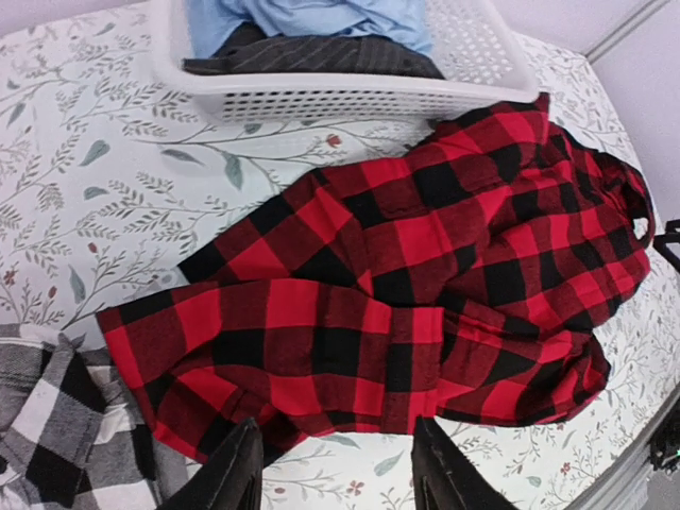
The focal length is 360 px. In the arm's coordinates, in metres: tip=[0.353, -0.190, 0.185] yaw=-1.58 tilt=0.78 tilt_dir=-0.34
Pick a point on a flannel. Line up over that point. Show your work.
Flannel: pixel (440, 281)
Going straight down, the gripper lands at: (272, 387)
Offset right in the picture ≈ 0.121 m
Offset up in the picture ≈ 0.075 m
Picture right, in the arm's axes = (cos(yaw), sin(yaw)) = (cos(-1.58), sin(-1.58)) = (-0.009, -1.000)
Picture up, in the arm's axes = (-sin(yaw), cos(yaw)) = (1.000, -0.009)
Move = offset right × picture right + offset up × picture up = 0.121 × (-0.009, -1.000) + 0.075 × (1.000, -0.009) = (0.074, -0.122) m
Goal = tip + move = (0.353, -0.190) + (0.074, -0.122) = (0.427, -0.312) m
Distance to move = √(0.074² + (-0.122)²) = 0.143 m
Lined up already (within 0.02 m)? 0.143 ≥ 0.02, so no
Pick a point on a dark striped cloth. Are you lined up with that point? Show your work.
Dark striped cloth: pixel (249, 52)
Going straight down, the gripper lands at: (272, 387)
Offset right in the picture ≈ -0.037 m
Offset up in the picture ≈ 0.221 m
Picture right, in the arm's axes = (cos(yaw), sin(yaw)) = (cos(-1.58), sin(-1.58)) = (-0.009, -1.000)
Picture up, in the arm's axes = (-sin(yaw), cos(yaw)) = (1.000, -0.009)
Move = offset right × picture right + offset up × picture up = -0.037 × (-0.009, -1.000) + 0.221 × (1.000, -0.009) = (0.221, 0.035) m
Goal = tip + move = (0.353, -0.190) + (0.221, 0.035) = (0.574, -0.155) m
Distance to move = √(0.221² + 0.035²) = 0.224 m
Lined up (within 0.02 m)? 0.224 ≥ 0.02, so no
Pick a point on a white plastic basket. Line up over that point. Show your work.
White plastic basket: pixel (478, 53)
Going straight down, the gripper lands at: (272, 387)
Offset right in the picture ≈ 0.205 m
Offset up in the picture ≈ 0.335 m
Picture right, in the arm's axes = (cos(yaw), sin(yaw)) = (cos(-1.58), sin(-1.58)) = (-0.009, -1.000)
Picture up, in the arm's axes = (-sin(yaw), cos(yaw)) = (1.000, -0.009)
Move = offset right × picture right + offset up × picture up = 0.205 × (-0.009, -1.000) + 0.335 × (1.000, -0.009) = (0.333, -0.208) m
Goal = tip + move = (0.353, -0.190) + (0.333, -0.208) = (0.686, -0.398) m
Distance to move = √(0.333² + (-0.208)²) = 0.393 m
Lined up already (within 0.02 m)? 0.393 ≥ 0.02, so no
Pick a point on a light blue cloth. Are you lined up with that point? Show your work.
Light blue cloth: pixel (397, 20)
Going straight down, the gripper lands at: (272, 387)
Offset right in the picture ≈ 0.092 m
Offset up in the picture ≈ 0.316 m
Picture right, in the arm's axes = (cos(yaw), sin(yaw)) = (cos(-1.58), sin(-1.58)) = (-0.009, -1.000)
Picture up, in the arm's axes = (-sin(yaw), cos(yaw)) = (1.000, -0.009)
Move = offset right × picture right + offset up × picture up = 0.092 × (-0.009, -1.000) + 0.316 × (1.000, -0.009) = (0.315, -0.095) m
Goal = tip + move = (0.353, -0.190) + (0.315, -0.095) = (0.668, -0.285) m
Distance to move = √(0.315² + (-0.095)²) = 0.329 m
Lined up (within 0.02 m)? 0.329 ≥ 0.02, so no
